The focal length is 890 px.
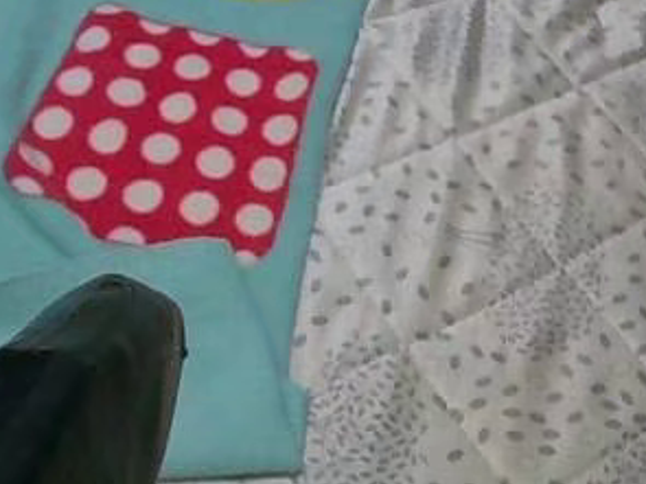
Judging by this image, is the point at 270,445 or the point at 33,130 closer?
the point at 270,445

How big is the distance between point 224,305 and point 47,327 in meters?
0.339

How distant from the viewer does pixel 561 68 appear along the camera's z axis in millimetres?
549

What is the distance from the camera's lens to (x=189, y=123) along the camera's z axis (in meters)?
0.483

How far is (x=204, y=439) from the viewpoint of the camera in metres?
0.387

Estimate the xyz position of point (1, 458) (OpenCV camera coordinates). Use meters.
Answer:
(-0.023, 0.015, 0.065)

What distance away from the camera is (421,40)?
0.545m

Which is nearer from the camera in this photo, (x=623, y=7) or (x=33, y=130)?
(x=33, y=130)

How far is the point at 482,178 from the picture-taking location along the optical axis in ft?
1.623

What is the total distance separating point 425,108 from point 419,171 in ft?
0.155

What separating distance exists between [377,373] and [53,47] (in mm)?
250

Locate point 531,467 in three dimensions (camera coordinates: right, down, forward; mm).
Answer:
(97, 105, 405)

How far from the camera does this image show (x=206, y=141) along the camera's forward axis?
47.8 centimetres

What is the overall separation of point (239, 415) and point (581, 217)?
223mm

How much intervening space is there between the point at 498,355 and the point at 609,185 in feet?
0.450

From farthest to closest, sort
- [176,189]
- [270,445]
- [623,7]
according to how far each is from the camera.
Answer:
[623,7]
[176,189]
[270,445]

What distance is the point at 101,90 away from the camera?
1.593 ft

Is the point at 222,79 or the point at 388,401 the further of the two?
the point at 222,79

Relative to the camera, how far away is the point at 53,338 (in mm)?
81

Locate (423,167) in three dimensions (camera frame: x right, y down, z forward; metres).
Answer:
(0.057, -0.041, 0.492)

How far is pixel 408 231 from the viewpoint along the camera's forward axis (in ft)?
1.537

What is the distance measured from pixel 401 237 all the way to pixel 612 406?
0.448ft

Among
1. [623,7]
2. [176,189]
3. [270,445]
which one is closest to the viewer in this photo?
[270,445]
